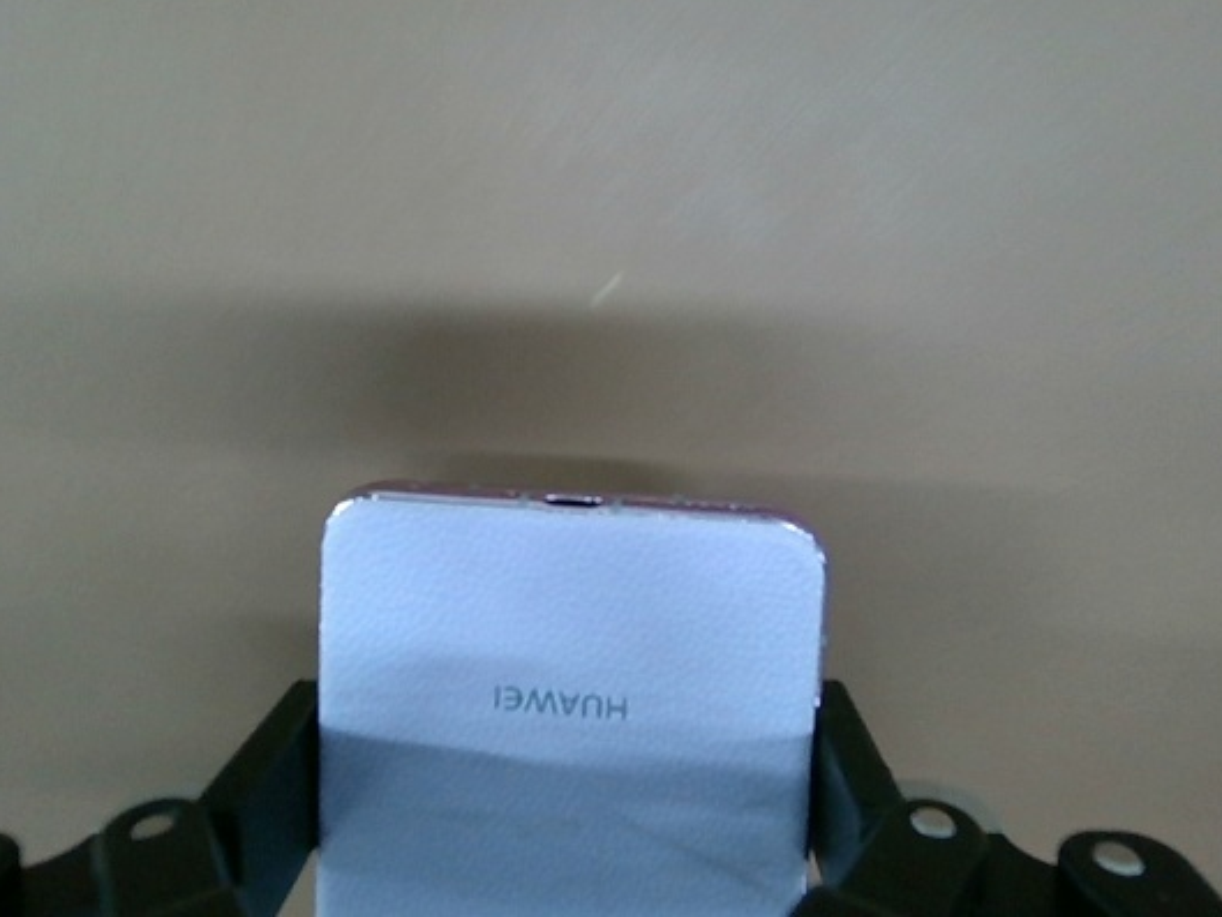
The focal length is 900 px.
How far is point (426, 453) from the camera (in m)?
0.196
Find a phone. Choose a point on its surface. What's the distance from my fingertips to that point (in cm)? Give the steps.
Where the fingertips would meet: pixel (567, 711), depth ≈ 16.4 cm
Phone: pixel (574, 680), depth ≈ 13.4 cm
Ahead = object depth - fingertip depth = 13.4 - 16.4 = -3.0 cm
Right of the fingertips ≈ 0.3 cm
Down from the fingertips ≈ -1.6 cm
Straight-line distance = √(ahead² + right² + down²) = √((-3.0)² + 0.3² + (-1.6)²) = 3.4 cm
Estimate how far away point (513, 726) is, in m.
0.135
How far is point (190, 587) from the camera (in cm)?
20.1
